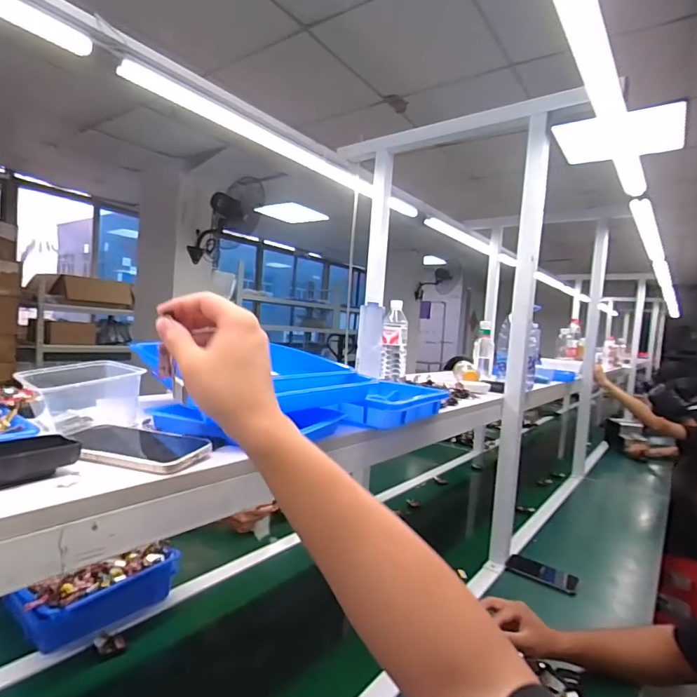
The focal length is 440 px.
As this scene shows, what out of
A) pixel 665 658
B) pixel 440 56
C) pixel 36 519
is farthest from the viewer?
pixel 440 56

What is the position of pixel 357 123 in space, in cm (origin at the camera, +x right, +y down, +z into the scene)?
(4.2, -108.8, 213.2)

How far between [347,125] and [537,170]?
1.409 meters

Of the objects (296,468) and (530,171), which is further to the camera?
(530,171)

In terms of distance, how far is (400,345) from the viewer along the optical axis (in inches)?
44.90

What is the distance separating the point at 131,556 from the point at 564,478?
1529 millimetres

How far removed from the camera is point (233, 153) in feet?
8.317

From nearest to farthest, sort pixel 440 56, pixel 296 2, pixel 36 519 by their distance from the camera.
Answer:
pixel 36 519 < pixel 296 2 < pixel 440 56

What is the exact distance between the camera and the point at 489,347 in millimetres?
1505

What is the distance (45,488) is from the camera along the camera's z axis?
0.348 m

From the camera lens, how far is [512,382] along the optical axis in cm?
103.2

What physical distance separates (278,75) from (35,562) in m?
2.282

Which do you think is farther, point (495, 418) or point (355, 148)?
point (355, 148)

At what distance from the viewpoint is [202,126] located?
242.2cm

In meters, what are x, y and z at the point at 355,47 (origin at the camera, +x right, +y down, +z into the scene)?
(0.029, -1.310, 1.923)

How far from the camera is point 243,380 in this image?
0.330 metres

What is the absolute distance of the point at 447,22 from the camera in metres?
1.713

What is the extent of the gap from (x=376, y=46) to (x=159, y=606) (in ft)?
6.938

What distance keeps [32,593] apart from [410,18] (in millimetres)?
2160

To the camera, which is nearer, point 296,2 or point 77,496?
point 77,496

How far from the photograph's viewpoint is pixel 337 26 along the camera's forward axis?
189.4 cm

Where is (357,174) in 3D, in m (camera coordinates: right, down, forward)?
(0.028, -0.520, 1.318)

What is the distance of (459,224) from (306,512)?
1935 mm
